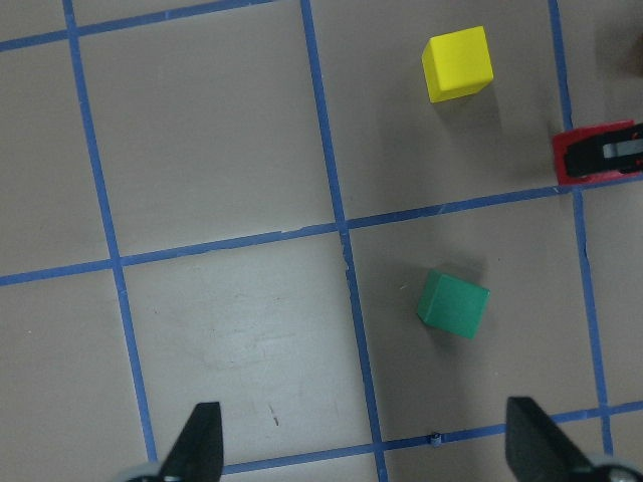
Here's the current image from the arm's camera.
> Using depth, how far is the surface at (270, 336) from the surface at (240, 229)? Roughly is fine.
12 cm
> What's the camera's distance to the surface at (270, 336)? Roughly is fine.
49 cm
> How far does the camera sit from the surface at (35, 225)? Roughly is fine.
48 cm
